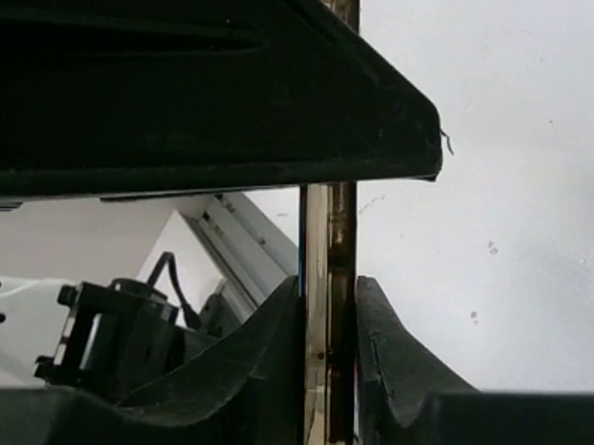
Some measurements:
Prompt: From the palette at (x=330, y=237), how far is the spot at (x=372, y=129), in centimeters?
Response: 3.2

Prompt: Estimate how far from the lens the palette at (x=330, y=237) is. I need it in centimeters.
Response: 12.4

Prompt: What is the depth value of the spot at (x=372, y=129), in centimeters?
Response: 9.9

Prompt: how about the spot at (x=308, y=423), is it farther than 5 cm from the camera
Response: yep

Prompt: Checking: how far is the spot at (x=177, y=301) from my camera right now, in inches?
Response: 24.3

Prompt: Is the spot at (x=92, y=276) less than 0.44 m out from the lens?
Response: nope

